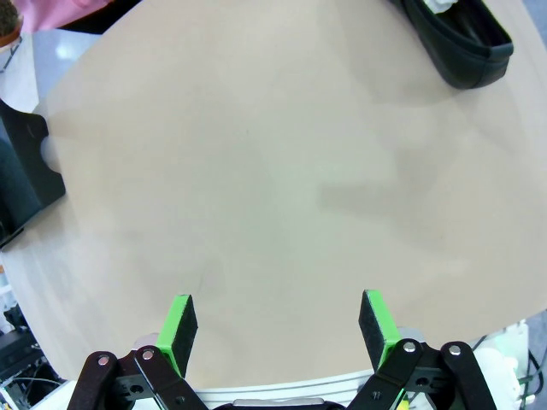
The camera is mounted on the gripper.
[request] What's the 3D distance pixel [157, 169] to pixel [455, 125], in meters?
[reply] Just about 0.36 m.
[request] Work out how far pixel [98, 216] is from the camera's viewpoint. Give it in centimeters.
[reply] It's 44 cm away.
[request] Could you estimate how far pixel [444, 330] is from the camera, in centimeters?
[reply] Roughly 32 cm.
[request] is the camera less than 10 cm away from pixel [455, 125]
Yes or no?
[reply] no
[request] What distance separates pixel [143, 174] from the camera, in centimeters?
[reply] About 40 cm.
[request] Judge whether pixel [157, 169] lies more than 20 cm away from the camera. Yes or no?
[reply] yes
